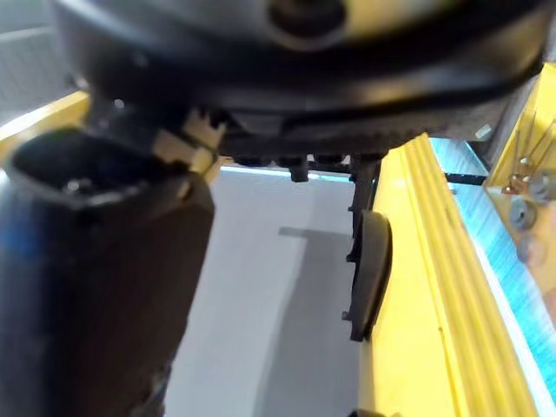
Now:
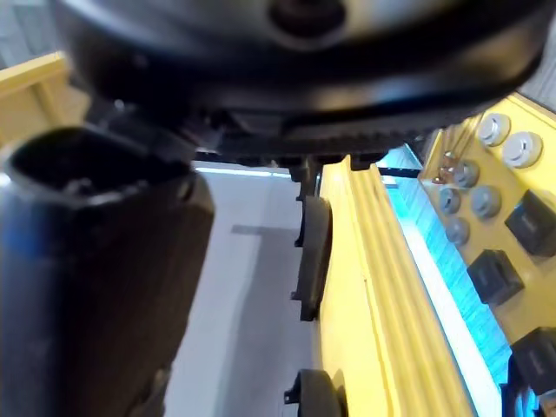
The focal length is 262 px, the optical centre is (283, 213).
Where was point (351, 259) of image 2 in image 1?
[422, 296]
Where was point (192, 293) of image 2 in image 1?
on the gripper
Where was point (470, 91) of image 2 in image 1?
on the gripper
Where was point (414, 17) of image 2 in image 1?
on the gripper
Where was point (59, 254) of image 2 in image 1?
on the gripper
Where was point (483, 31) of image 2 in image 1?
on the gripper
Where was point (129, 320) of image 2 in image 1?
on the gripper
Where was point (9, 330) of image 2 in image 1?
on the gripper
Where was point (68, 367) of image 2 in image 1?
on the gripper
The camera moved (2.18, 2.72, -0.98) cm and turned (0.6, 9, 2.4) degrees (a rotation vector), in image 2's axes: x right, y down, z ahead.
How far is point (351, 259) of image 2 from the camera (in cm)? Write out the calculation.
In image 1: (422, 296)
Lens distortion: small
With the camera's turn undone = (422, 296) rotated by (-0.6, -9, -2.4) degrees = (376, 289)
Parallax in y = 289 - 259 = 30 px
Pixels from centre = 289 - 213 = 76 px
Depth = (focal length * move down - pixels from centre * move ahead) / parallax = (262 * 2.72 - 76 * (-0.98)) / 30 = (712.64 - (-74.48)) / 30 = 787.12 / 30 = 26.2 cm
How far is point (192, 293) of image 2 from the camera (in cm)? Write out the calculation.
In image 1: it moves with the camera, so can't triangulate
Depth by eye ~ 7.1 cm
